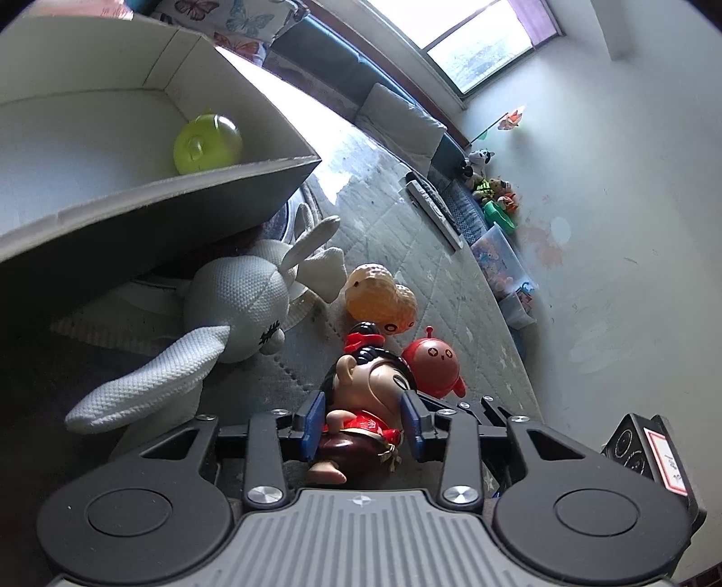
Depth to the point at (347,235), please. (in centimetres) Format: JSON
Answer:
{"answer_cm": 32.6}
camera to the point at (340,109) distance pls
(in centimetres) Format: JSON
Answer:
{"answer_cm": 164.9}
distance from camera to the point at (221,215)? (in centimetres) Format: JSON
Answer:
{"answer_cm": 15.9}
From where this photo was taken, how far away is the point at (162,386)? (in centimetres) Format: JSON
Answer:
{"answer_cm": 8.4}
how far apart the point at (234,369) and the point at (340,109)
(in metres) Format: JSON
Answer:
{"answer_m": 1.909}
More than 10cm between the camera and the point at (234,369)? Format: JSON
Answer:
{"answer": true}
